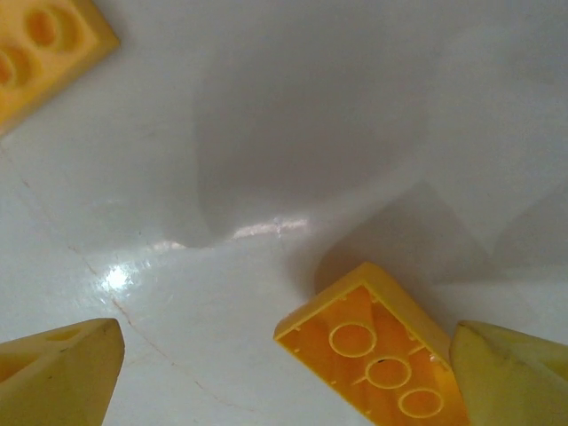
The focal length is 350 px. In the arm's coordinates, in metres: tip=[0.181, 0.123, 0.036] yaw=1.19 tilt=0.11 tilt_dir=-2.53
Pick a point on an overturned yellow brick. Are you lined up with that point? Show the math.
Overturned yellow brick: at (382, 359)
Spot straight below the gripper: (288, 326)
Error right in the picture ≈ 0.026 m
Error up in the picture ≈ -0.006 m
Picture right, in the arm's axes = (cos(yaw), sin(yaw)) = (cos(1.19), sin(1.19)) = (0.372, 0.928)
Picture up, in the arm's axes = (-sin(yaw), cos(yaw)) = (-0.928, 0.372)
Move = error right × picture right + error up × picture up = 0.026 × (0.372, 0.928) + (-0.006) × (-0.928, 0.372) = (0.015, 0.022) m
New position = tip + move = (0.181, 0.123) + (0.015, 0.022) = (0.196, 0.145) m
Distance to move = √(0.015² + 0.022²) = 0.027 m
Lined up (within 0.02 m)? 0.027 ≥ 0.02, so no
